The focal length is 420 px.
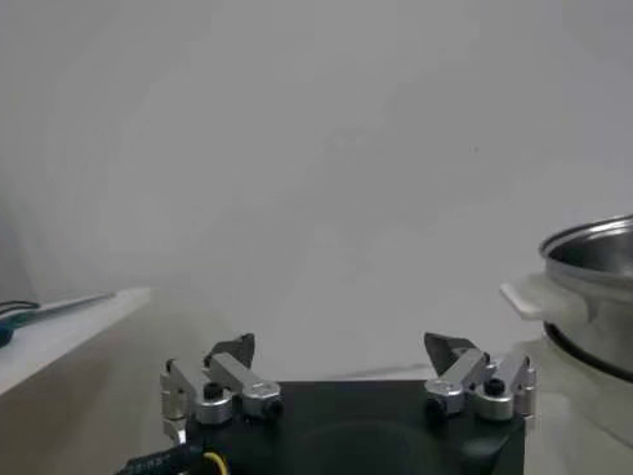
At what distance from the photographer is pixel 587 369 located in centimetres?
30.8

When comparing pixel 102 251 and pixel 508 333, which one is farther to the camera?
pixel 102 251

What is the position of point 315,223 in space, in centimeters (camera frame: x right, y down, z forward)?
(-0.2, -2.1, 67.0)

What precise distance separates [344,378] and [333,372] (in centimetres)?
2.2

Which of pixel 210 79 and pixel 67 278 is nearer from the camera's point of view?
pixel 210 79

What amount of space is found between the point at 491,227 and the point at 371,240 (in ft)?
0.598

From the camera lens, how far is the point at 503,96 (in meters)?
0.618

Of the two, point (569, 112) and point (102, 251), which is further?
point (102, 251)

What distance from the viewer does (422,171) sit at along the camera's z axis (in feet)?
2.111

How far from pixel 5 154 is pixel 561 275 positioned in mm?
834

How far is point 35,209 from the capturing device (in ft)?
2.360

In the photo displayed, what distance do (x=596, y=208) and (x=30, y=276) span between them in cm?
92.7

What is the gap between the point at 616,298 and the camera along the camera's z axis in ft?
0.910

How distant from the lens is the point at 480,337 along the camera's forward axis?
0.662m

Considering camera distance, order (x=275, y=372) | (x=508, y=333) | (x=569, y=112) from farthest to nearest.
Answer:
(x=275, y=372)
(x=508, y=333)
(x=569, y=112)

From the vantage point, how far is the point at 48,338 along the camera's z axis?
1.399ft

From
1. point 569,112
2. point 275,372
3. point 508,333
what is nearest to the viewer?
point 569,112

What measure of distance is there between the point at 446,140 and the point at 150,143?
466 millimetres

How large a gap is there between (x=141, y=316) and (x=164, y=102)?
35.6 cm

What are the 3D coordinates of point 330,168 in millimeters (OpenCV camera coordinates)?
(22, -107, 658)

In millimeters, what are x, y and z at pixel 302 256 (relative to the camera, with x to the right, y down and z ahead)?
(-23, 30, 678)

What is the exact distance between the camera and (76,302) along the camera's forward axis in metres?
0.580

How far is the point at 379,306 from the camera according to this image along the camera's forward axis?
0.674 meters
